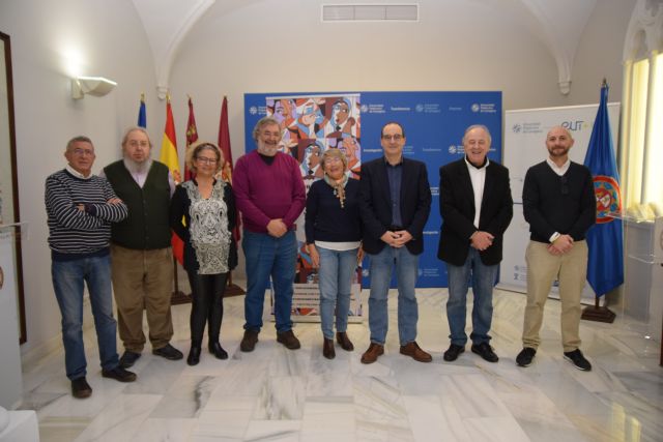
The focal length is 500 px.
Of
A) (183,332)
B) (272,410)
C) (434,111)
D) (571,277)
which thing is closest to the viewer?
(272,410)

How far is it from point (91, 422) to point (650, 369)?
11.4ft

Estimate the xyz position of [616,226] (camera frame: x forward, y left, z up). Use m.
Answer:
(4.54, -2.58, -0.05)

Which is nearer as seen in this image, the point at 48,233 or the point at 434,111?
the point at 48,233

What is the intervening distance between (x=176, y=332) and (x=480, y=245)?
100 inches

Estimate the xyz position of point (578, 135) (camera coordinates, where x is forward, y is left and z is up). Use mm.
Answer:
(5047, -2486, 865)

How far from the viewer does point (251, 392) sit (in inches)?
118

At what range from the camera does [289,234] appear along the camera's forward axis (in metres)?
3.73

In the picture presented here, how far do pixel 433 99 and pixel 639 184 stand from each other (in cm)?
222

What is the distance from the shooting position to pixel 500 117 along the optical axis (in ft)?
18.4

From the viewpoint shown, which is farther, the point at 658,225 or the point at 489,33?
the point at 489,33

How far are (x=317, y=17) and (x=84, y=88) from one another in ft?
9.64

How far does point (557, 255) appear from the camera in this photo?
332cm

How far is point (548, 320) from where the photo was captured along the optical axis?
4.45 meters

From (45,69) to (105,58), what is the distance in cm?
102

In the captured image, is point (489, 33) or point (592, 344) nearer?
point (592, 344)

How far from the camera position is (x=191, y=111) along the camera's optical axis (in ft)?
17.5

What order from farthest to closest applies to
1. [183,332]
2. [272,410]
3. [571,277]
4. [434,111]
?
[434,111]
[183,332]
[571,277]
[272,410]

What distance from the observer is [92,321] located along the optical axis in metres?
4.29

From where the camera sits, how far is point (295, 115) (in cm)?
527

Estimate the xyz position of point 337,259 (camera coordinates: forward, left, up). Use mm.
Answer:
(3475, -39, -266)

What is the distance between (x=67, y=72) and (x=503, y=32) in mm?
4733

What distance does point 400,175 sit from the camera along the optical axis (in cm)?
338
